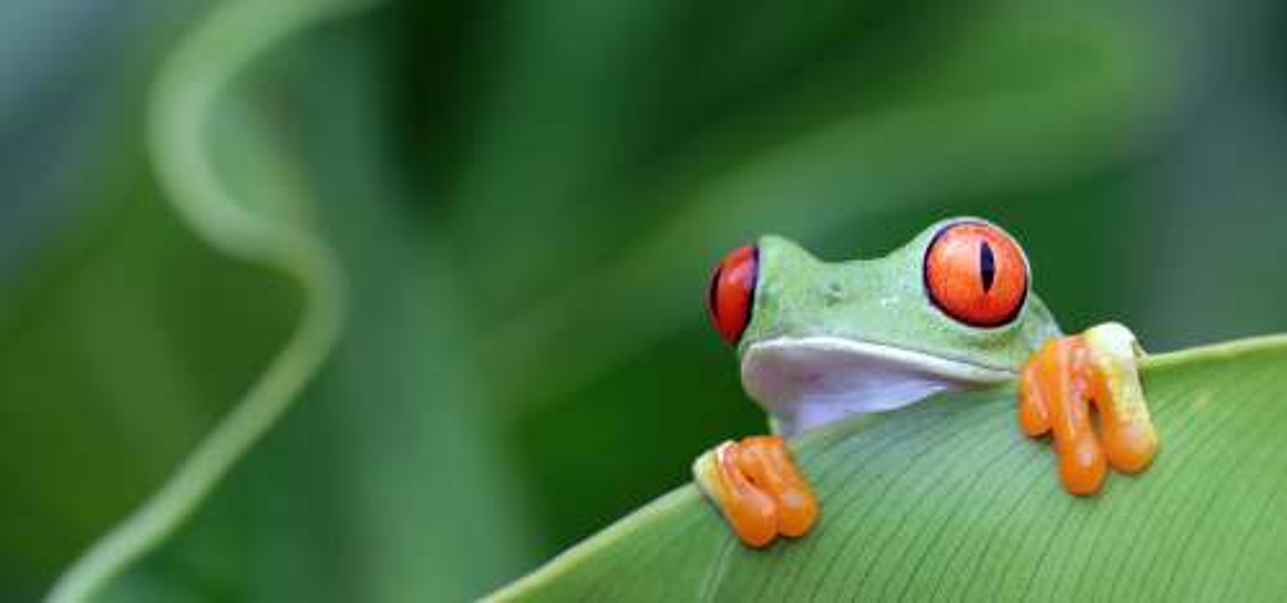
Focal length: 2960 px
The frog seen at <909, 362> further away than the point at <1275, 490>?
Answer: Yep
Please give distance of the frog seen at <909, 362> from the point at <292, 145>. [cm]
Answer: 7.7 centimetres
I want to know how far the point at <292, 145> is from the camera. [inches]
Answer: 9.4 inches
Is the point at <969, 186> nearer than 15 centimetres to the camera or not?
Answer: Nope
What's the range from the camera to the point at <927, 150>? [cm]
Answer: 23.5 centimetres
